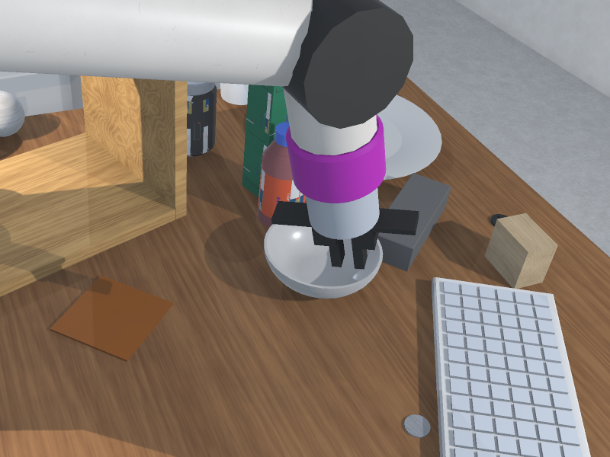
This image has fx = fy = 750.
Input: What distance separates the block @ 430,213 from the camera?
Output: 0.861 m
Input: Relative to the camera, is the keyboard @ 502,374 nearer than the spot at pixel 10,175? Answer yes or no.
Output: yes
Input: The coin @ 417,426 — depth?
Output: 0.669 m
